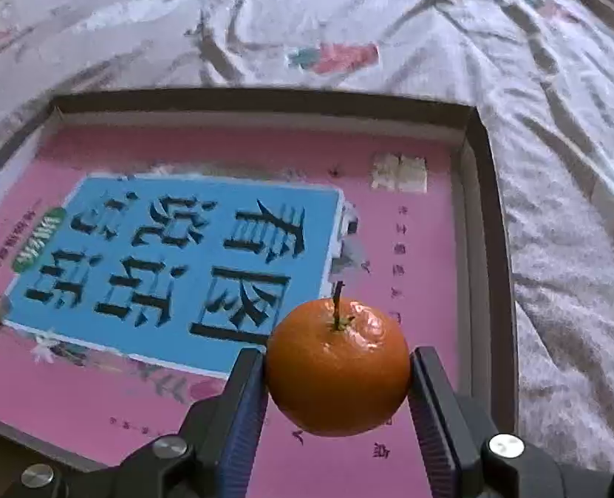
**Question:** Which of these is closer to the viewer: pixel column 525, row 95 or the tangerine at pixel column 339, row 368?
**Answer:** The tangerine at pixel column 339, row 368.

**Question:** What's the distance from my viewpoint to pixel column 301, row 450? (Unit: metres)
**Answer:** 0.15 m.

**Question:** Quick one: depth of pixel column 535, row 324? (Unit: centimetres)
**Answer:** 18 cm.

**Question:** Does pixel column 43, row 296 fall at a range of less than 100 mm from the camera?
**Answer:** No.

